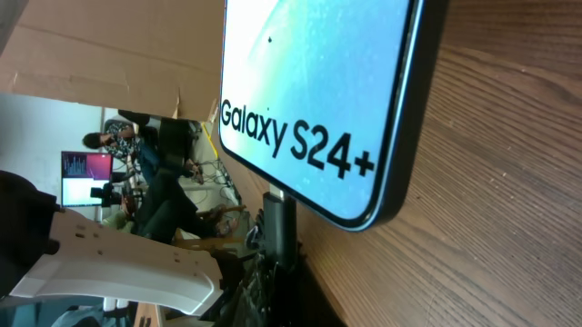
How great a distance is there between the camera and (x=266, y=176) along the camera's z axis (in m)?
0.082

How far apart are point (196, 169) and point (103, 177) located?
110.8cm

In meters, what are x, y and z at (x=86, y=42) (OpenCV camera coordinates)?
(-0.417, -0.249, 0.604)

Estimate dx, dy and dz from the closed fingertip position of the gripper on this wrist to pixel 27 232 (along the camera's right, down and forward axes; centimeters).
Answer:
(-20.0, 2.0, 13.0)

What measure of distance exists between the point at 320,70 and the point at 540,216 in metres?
0.263

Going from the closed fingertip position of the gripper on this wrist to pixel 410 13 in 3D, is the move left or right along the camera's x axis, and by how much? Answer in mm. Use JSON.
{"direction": "right", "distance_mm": 20}

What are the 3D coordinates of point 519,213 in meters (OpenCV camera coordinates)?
(0.192, 0.042, 0.242)

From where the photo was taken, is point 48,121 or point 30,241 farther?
point 48,121

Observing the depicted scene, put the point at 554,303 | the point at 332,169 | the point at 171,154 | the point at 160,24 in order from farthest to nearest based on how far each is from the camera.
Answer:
the point at 171,154 > the point at 160,24 > the point at 554,303 > the point at 332,169

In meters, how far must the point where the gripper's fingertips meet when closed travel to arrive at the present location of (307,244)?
0.390

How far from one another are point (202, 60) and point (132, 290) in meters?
0.595

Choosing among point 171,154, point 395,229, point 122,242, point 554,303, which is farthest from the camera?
point 171,154

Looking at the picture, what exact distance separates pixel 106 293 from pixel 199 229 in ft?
5.202

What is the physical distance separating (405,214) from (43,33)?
0.717 meters

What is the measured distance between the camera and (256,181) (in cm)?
61.9

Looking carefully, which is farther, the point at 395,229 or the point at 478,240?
the point at 395,229

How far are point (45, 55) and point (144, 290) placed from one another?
55.5 centimetres

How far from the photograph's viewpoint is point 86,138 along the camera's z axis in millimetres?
2637

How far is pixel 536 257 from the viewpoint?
0.760 feet

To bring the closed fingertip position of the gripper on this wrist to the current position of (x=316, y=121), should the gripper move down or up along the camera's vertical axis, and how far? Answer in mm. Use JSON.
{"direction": "up", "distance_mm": 44}

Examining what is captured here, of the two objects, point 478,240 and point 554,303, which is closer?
point 554,303

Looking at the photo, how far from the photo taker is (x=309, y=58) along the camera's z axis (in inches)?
2.57

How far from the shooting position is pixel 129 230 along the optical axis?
5.705ft

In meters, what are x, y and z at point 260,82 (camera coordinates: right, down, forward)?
(-0.008, -0.022, 0.082)

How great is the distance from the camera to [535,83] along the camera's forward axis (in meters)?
0.238

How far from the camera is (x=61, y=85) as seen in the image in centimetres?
61.8

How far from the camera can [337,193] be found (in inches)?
2.33
